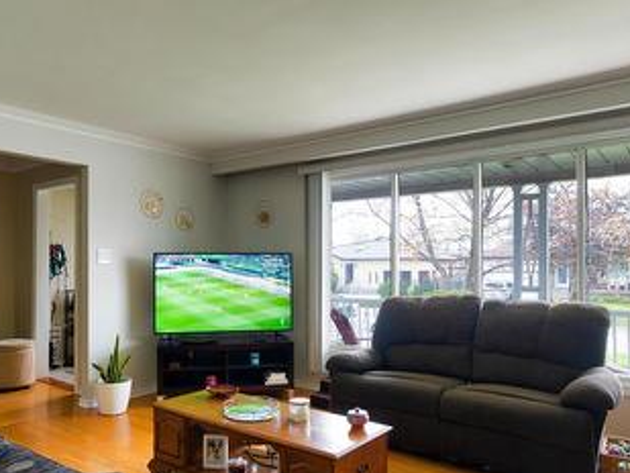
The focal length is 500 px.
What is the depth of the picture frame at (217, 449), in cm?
257.4
